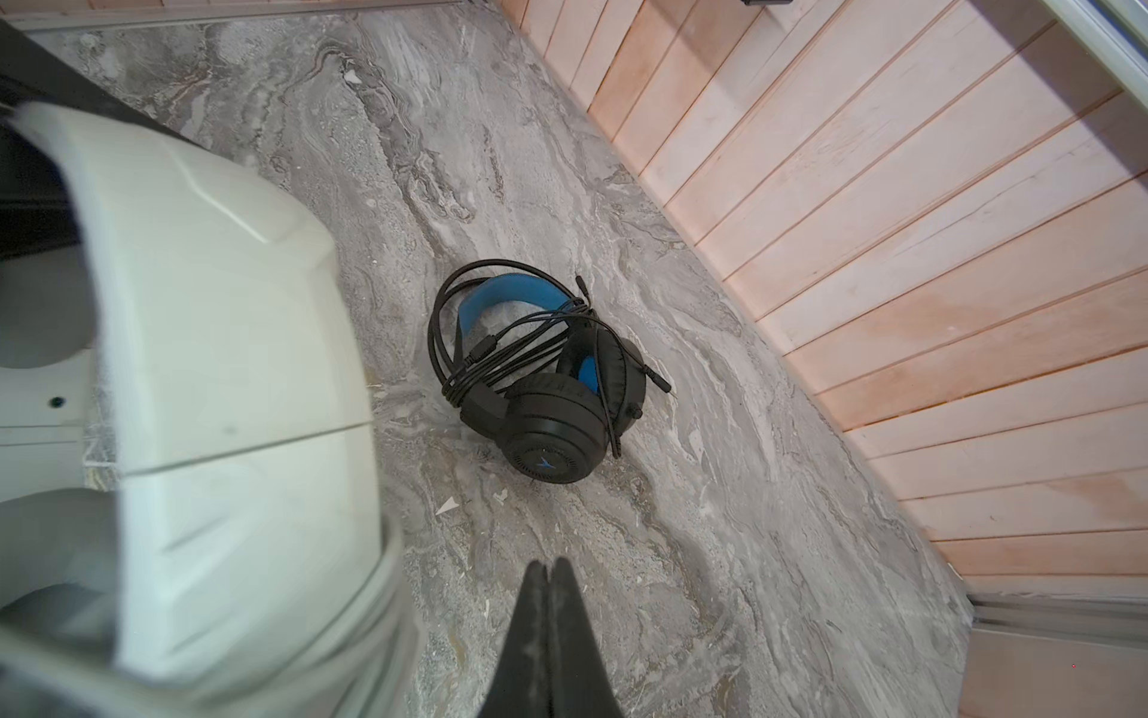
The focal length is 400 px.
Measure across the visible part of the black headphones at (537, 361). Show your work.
Real size ≈ 16.0 cm
Edges: (464, 423), (595, 314)
Size in pixels = √((595 - 464)² + (423 - 314)²) = 170 px
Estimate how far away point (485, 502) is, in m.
0.363
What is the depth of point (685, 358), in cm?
51.9
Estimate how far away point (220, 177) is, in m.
0.081
